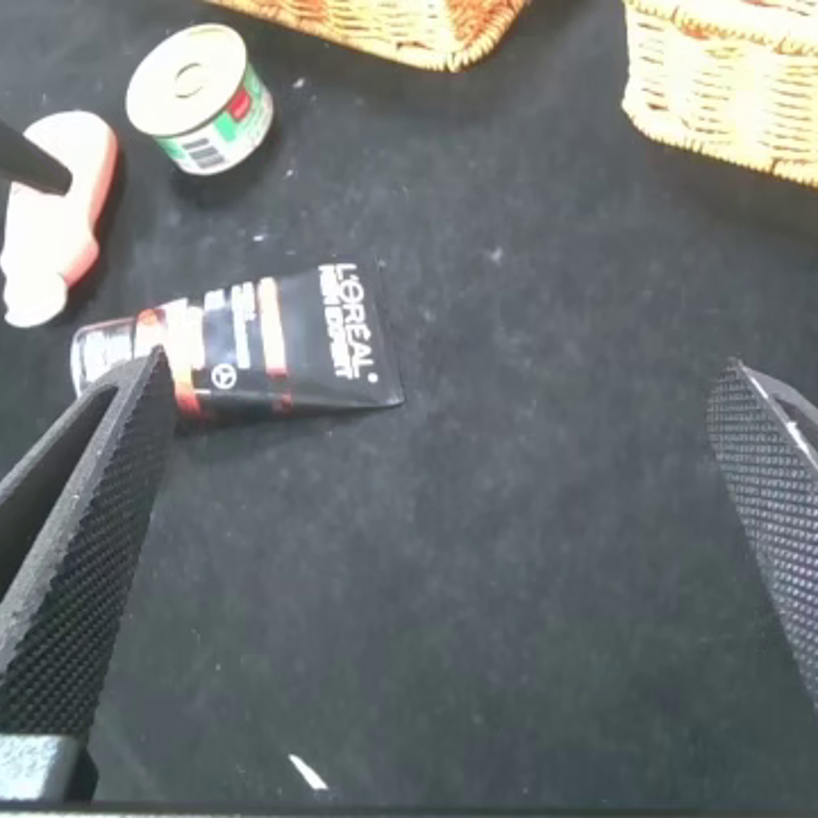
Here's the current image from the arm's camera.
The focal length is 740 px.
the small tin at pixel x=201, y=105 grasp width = 7.3 cm
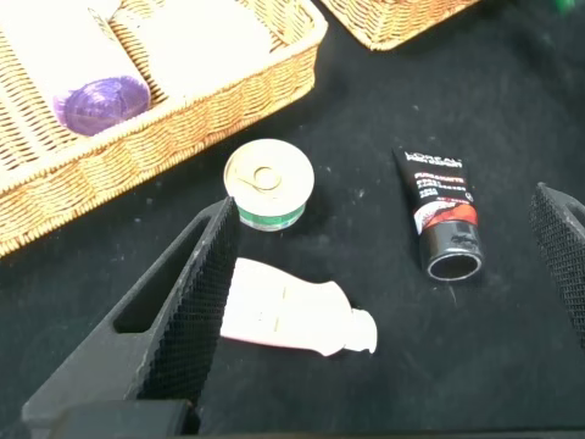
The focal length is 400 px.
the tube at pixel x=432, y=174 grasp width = 4.8 cm
